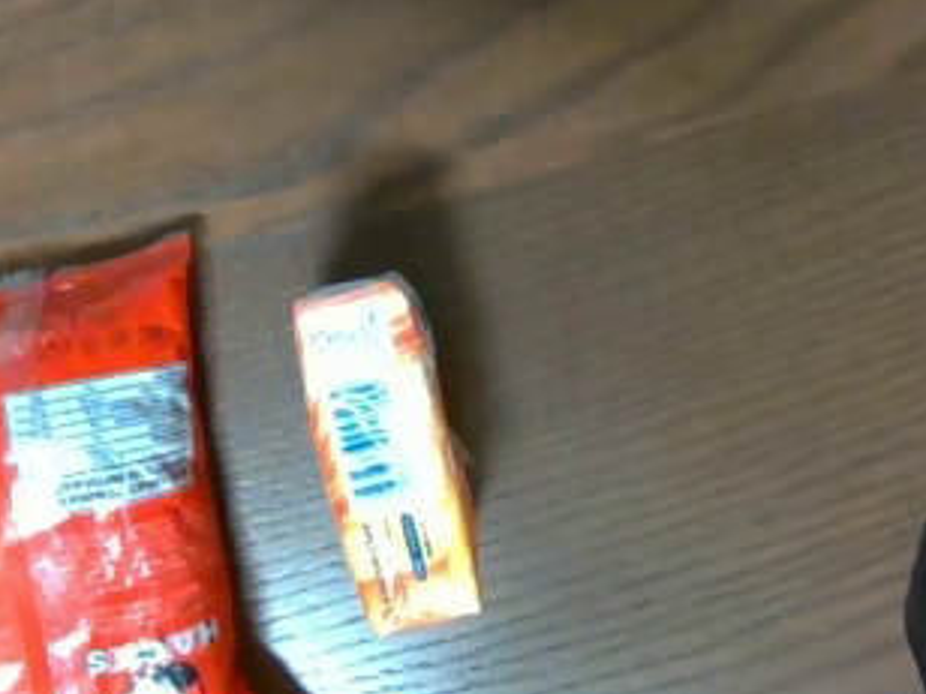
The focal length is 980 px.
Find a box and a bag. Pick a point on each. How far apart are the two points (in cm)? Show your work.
Box: at (389, 452), depth: about 20.8 cm
Bag: at (43, 542), depth: about 23.4 cm
Offset across the image: about 8.7 cm
Depth offset = 23.4 - 20.8 = 2.6 cm
Distance = sqrt(offset across the image^2 + depth offset^2) = sqrt(8.7^2 + 2.6^2) = 9.1 cm
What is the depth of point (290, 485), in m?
0.261
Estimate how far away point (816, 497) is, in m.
0.257
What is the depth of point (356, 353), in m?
0.207
